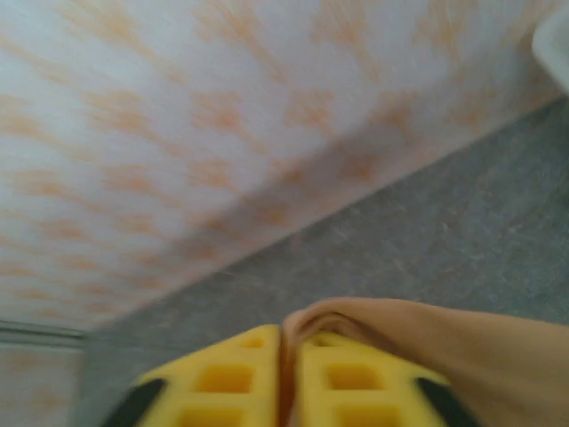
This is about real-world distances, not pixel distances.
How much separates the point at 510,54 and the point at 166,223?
446 mm

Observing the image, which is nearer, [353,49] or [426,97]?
[353,49]

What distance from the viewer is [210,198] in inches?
17.70

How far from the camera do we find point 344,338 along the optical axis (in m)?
0.081

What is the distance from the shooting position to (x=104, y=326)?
2.299ft

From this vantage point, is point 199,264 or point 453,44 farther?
point 199,264

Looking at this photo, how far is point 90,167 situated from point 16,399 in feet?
1.821

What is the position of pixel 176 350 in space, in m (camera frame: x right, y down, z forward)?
(-0.180, 0.226, 0.558)

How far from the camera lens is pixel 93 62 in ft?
0.924

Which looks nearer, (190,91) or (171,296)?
(190,91)

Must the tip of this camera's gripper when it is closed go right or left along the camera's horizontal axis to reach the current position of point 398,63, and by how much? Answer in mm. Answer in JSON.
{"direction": "right", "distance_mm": 105}

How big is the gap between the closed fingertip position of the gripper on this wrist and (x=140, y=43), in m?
0.275

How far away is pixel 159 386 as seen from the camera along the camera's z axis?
6.1 cm

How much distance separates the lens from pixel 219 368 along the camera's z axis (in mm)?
70

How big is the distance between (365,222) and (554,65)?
0.807 feet

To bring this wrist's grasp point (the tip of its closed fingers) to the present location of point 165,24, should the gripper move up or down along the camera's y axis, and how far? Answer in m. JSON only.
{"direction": "up", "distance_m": 0.179}

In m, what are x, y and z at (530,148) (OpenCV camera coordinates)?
(0.262, -0.068, 0.373)

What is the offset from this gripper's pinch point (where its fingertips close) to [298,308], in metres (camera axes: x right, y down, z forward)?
(0.013, 0.094, 0.366)

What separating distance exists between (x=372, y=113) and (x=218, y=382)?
1.147 feet

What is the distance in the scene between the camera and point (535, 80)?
1.216 feet

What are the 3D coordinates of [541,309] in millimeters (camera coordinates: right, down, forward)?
(232, 90, 314)

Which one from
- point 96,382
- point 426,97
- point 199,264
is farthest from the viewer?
point 96,382

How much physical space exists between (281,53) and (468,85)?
0.673ft

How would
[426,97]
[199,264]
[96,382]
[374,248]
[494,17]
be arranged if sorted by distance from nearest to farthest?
1. [494,17]
2. [426,97]
3. [374,248]
4. [199,264]
5. [96,382]

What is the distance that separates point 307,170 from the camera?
0.434 metres

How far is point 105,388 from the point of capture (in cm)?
62.3
